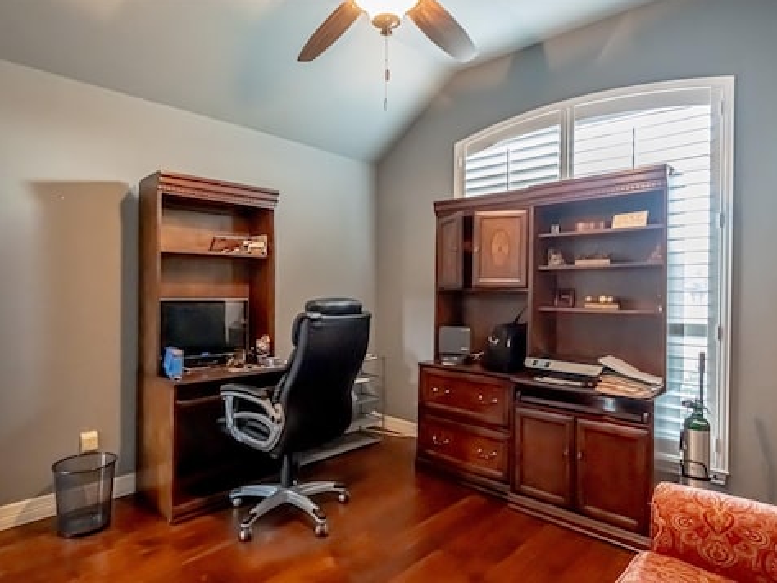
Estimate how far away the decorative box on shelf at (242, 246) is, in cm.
330.9
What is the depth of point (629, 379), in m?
2.63
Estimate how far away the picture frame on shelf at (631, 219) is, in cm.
273.8
